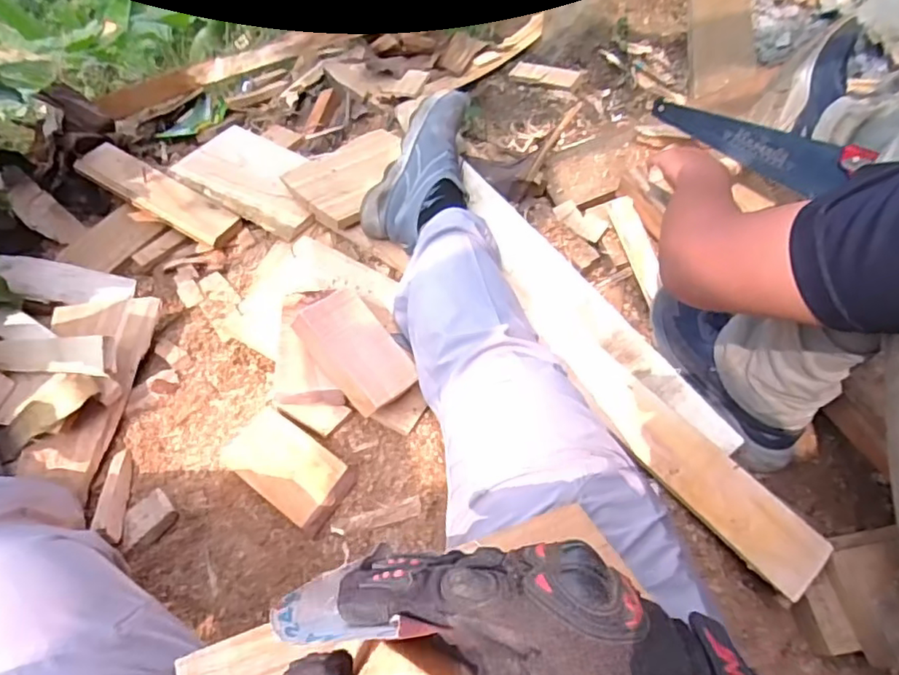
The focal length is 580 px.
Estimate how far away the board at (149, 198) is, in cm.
109.1
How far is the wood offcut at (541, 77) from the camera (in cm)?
135.2
